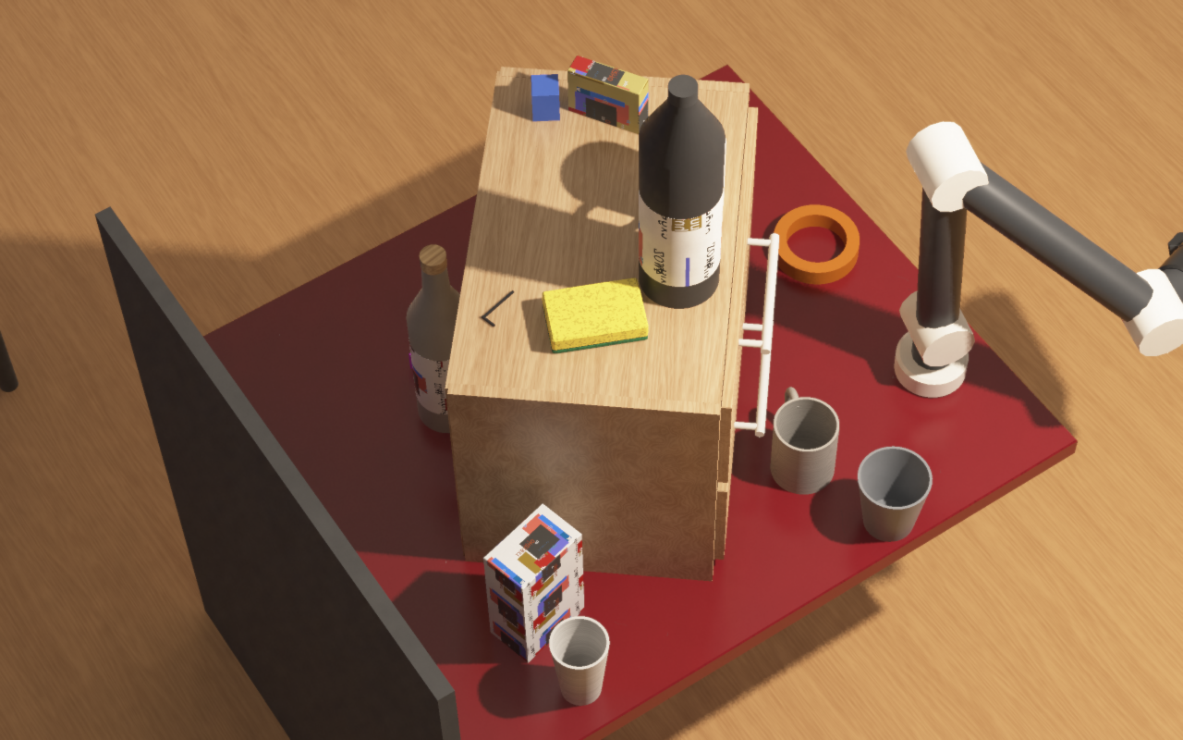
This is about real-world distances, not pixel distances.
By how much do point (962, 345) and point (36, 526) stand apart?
4.770 feet

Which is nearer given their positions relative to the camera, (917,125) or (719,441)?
(719,441)

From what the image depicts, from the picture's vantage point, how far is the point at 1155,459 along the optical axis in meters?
3.781

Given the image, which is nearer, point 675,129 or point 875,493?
point 675,129

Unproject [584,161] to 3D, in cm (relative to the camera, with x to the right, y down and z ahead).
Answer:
(-0.8, -23.4, 288.4)

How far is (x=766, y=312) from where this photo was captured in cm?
286.5

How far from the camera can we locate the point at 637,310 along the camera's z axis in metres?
2.733

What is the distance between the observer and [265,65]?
425.0cm

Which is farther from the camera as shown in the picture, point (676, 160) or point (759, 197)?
point (759, 197)

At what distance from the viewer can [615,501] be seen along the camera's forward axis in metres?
2.846

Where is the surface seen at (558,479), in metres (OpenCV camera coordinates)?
(-0.036, 0.120, 2.821)

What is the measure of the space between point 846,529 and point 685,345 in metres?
0.394

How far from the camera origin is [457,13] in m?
4.310

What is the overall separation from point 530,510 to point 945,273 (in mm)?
543

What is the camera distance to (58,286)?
3.994 m

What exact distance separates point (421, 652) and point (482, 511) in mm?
333

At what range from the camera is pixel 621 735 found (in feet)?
11.599
